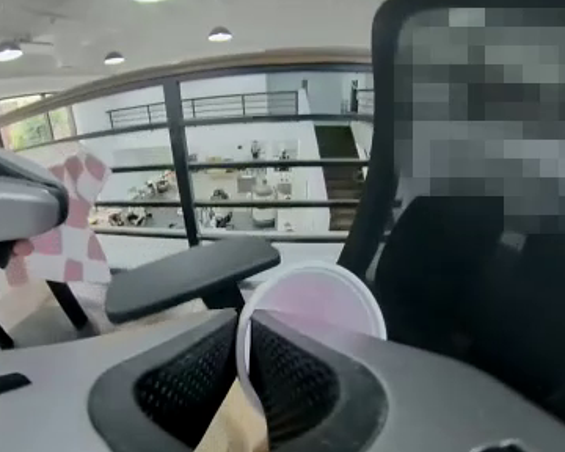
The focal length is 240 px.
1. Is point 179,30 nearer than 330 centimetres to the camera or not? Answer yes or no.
No
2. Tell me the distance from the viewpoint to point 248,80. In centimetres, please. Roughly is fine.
624 centimetres
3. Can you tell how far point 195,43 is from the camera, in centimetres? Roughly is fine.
527 centimetres
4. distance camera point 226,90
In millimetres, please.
6322 millimetres
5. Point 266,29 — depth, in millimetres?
5260 millimetres
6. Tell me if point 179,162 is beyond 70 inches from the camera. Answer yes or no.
No
